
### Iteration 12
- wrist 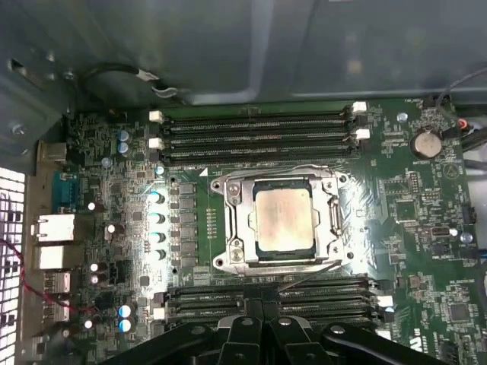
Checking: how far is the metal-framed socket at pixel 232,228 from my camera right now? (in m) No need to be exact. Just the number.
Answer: 0.22
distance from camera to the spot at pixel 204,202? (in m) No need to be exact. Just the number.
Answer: 0.23
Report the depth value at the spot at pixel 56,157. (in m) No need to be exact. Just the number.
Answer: 0.20
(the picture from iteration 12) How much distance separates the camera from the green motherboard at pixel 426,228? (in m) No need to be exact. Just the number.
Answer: 0.22

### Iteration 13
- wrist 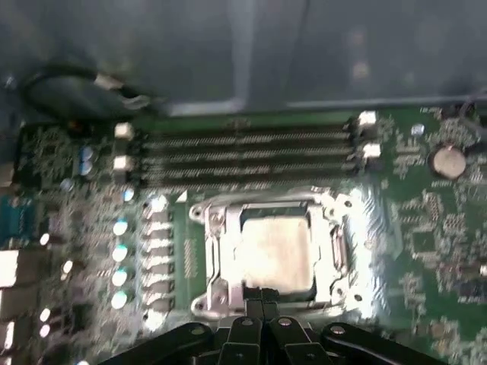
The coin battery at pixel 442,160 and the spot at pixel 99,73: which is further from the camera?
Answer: coin battery at pixel 442,160
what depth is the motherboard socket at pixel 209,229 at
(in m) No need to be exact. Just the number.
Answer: 0.19
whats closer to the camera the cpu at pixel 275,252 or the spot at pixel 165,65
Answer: spot at pixel 165,65
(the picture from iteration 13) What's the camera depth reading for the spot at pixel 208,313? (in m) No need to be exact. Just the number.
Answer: 0.18
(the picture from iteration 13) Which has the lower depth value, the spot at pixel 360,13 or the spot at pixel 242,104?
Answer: spot at pixel 360,13
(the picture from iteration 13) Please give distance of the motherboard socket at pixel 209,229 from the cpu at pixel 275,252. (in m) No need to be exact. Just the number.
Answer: 0.04
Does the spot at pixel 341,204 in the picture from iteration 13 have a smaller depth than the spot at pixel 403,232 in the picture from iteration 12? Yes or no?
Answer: Yes
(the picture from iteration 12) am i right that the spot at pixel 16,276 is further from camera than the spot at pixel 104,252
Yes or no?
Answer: No
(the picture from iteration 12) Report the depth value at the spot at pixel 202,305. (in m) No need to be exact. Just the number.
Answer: 0.21
